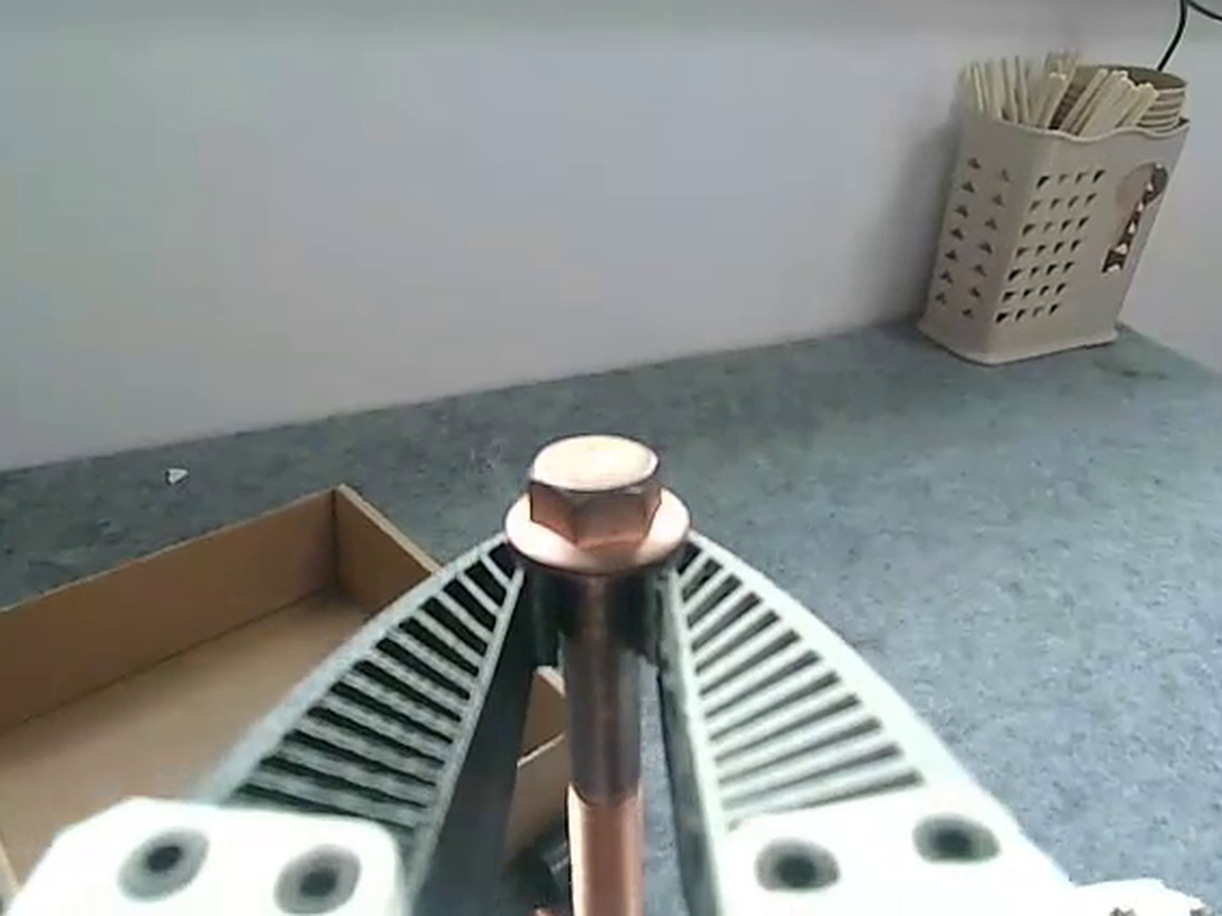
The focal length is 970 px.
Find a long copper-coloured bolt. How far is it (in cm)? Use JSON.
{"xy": [595, 522], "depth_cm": 11.6}
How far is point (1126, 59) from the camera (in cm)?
69.5
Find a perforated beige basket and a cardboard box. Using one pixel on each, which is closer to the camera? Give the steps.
Perforated beige basket: at (1050, 214), depth ≈ 63.8 cm
Cardboard box: at (93, 695), depth ≈ 34.4 cm
Comparison: 34.4 < 63.8
Closer to the camera: cardboard box
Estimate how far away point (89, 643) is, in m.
0.34
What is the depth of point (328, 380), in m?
0.52
